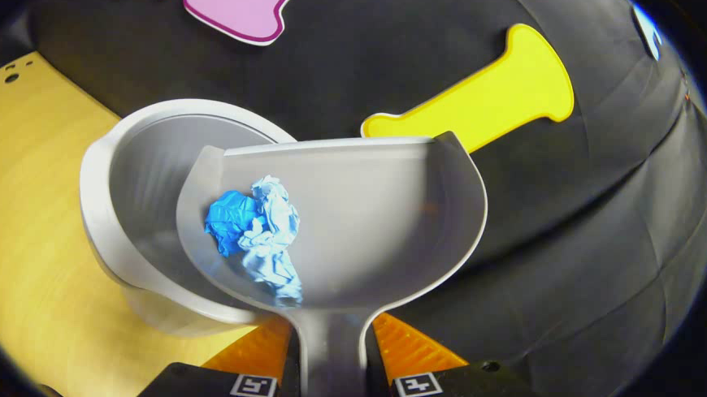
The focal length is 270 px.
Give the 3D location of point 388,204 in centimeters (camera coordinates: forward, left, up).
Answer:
(17.9, -2.4, -0.4)

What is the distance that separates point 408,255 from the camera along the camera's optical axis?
0.165 metres

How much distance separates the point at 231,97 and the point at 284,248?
0.840 feet

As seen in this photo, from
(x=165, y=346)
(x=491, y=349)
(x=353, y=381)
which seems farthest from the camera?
(x=491, y=349)

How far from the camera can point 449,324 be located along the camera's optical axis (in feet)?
1.414

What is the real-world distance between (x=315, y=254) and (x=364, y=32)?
26.2cm

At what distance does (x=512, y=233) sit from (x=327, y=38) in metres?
0.485

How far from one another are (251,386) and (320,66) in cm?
32.1

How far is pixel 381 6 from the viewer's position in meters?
0.206

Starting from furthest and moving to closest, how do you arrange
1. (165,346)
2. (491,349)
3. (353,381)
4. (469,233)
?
(491,349), (165,346), (469,233), (353,381)

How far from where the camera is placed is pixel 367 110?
311mm

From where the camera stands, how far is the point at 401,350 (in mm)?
95

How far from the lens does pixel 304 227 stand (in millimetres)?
172

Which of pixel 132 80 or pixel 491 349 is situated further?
pixel 491 349

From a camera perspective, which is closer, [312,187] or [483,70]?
[312,187]

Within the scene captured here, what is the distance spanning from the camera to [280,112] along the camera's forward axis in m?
0.315

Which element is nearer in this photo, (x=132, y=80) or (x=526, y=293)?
(x=132, y=80)

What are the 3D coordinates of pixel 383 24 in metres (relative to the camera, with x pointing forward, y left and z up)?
(0.224, -0.039, 0.216)

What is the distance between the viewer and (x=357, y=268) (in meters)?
0.163

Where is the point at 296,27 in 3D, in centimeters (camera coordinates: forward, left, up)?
(22.5, 5.8, 21.8)

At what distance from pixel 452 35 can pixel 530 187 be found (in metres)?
0.301

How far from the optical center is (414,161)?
189 mm

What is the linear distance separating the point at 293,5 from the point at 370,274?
305 millimetres
